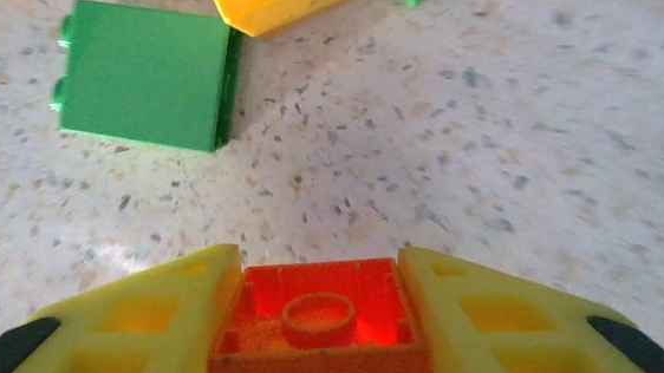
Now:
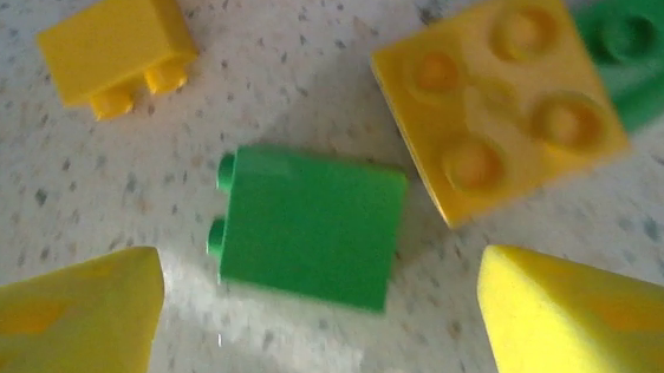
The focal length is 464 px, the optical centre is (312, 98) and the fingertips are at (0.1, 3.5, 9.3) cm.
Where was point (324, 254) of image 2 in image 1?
[154, 98]
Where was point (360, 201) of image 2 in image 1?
[184, 44]
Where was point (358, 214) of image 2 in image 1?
[184, 57]
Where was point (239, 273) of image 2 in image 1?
[77, 123]
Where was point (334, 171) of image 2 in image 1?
[160, 18]
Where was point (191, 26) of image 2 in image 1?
out of view
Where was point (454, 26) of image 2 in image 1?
out of view
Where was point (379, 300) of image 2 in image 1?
[206, 139]
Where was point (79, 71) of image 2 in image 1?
out of view
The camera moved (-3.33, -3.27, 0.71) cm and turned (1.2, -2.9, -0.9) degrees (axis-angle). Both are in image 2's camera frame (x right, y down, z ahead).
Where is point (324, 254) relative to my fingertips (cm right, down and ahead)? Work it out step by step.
In image 1: (154, 98)
Lens distortion: small
Without the rotation = (154, 98) rotated by (-1.2, 2.9, 0.9) degrees = (180, 105)
Shift in y = 105 - 254 = -149 px
Pixels from centre = 105 - 98 = 7 px
Depth = (focal length · move down - pixels from centre · move ahead) / shift = (464 · (-3.27) - 7 · 0.71) / (-149) = (-1517.28 - 4.97) / (-149) = -1522.25 / (-149) = 10.2 cm
Right of the camera = (x - centre x) · depth / focal length = (324 - 312) · 10.2 / 464 = 0.3 cm
Down from the camera = (y - centre y) · depth / focal length = (254 - 98) · 10.2 / 464 = 3.4 cm
From the fingertips = (right, down, depth) - fingertips = (0.3, 3.4, 10.2) - (0.1, 3.5, 9.3) = (0.2, -0.1, 0.9) cm
Would closing now pinch that exact spot? maybe
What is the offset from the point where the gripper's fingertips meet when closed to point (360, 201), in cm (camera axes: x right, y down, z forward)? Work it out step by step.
In image 1: (184, 44)
Lens distortion: small
Without the rotation = (184, 44) rotated by (-1.2, 2.9, 0.9) degrees = (210, 53)
Shift in x = 210 - 360 = -150 px
Pixels from centre = 210 - 312 = -102 px
Depth = (focal length · move right - pixels from centre · move ahead) / shift = (464 · (-3.33) - (-102) · 0.71) / (-150) = (-1545.12 - (-72.42)) / (-150) = -1472.7 / (-150) = 9.8 cm
Right of the camera = (x - centre x) · depth / focal length = (360 - 312) · 9.8 / 464 = 1.0 cm
Down from the camera = (y - centre y) · depth / focal length = (201 - 98) · 9.8 / 464 = 2.2 cm
From the fingertips = (right, down, depth) - fingertips = (1.0, 2.2, 9.8) - (0.1, 3.5, 9.3) = (0.9, -1.3, 0.5) cm
Would closing now pinch that exact spot? maybe
